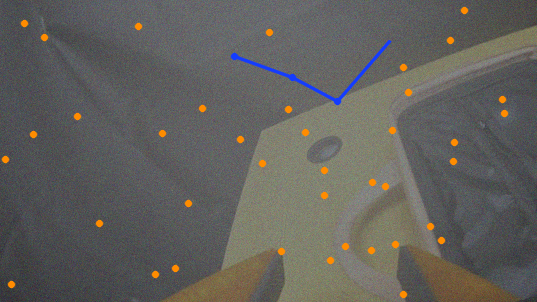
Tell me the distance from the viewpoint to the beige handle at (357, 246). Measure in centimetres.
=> 21.6 centimetres
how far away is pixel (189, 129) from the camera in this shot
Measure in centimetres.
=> 50.9 centimetres
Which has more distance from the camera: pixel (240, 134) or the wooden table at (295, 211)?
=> pixel (240, 134)
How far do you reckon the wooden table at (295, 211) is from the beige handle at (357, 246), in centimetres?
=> 9.3 centimetres
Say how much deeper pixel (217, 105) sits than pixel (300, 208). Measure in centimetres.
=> 18.4 centimetres
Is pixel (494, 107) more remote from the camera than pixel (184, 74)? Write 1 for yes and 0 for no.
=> 0
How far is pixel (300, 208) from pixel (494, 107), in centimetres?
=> 23.5 centimetres
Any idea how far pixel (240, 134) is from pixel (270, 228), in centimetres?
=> 26.5 centimetres
